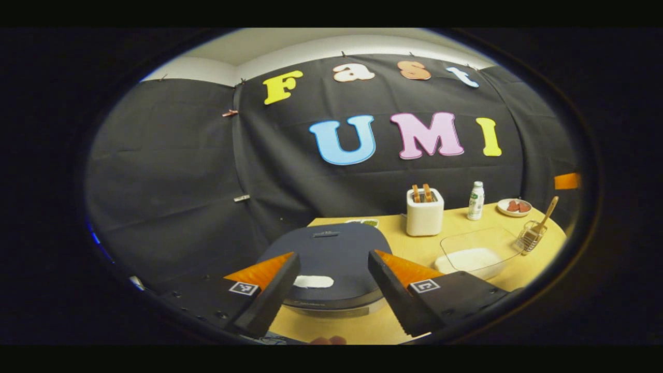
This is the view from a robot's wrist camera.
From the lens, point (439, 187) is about 70 centimeters away.
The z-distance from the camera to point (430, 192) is 50 centimeters.
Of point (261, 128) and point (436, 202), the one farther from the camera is point (261, 128).
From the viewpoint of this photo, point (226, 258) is 75 centimeters away.
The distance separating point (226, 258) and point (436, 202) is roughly 109 centimeters.
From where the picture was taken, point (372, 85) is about 67 centimeters away.
